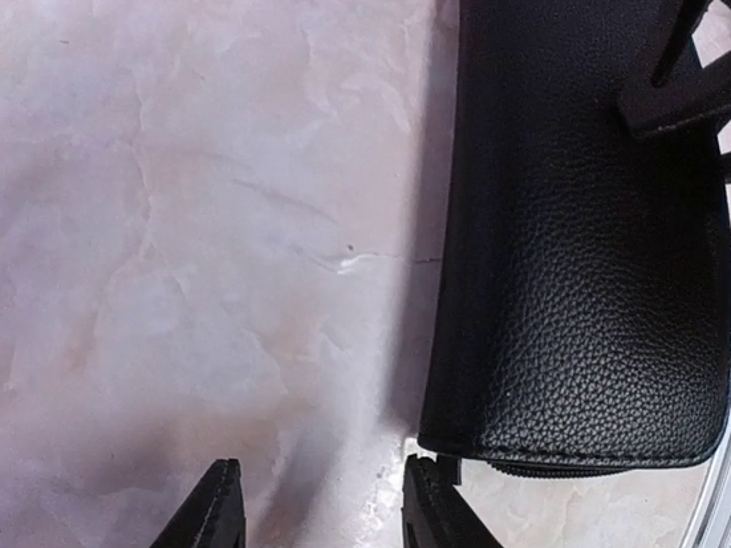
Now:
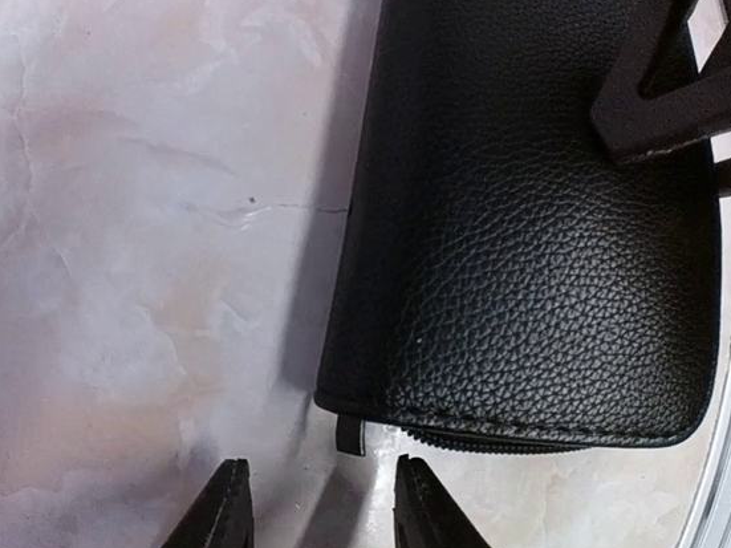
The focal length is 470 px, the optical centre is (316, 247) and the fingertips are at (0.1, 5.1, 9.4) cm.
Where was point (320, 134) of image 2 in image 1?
[409, 194]
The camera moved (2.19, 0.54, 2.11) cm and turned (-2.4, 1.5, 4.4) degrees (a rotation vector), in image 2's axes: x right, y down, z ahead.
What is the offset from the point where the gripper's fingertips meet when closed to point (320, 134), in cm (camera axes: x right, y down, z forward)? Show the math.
Same point in image 1: (409, 194)
Lens distortion: small
With the camera's turn undone = (409, 194) rotated by (2.4, -1.5, -4.4) degrees = (392, 168)
Shift in x = 392 - 320 = 72 px
Pixels from centre = 392 - 316 = 76 px
Depth = (focal length × move right - pixels from centre × move ahead) / shift = (470 × 2.19 - 76 × 2.11) / 72 = (1029.3 - 160.36) / 72 = 868.94 / 72 = 12.1 cm
Right of the camera = (x - centre x) × depth / focal length = (320 - 316) × 12.1 / 470 = 0.1 cm
Down from the camera = (y - centre y) × depth / focal length = (134 - 247) × 12.1 / 470 = -2.9 cm
Offset = (right, down, depth) - fingertips = (0.1, -2.9, 12.1) - (0.1, 5.1, 9.4) = (0.0, -8.0, 2.7) cm
Would the fingertips close on that exact spot? no
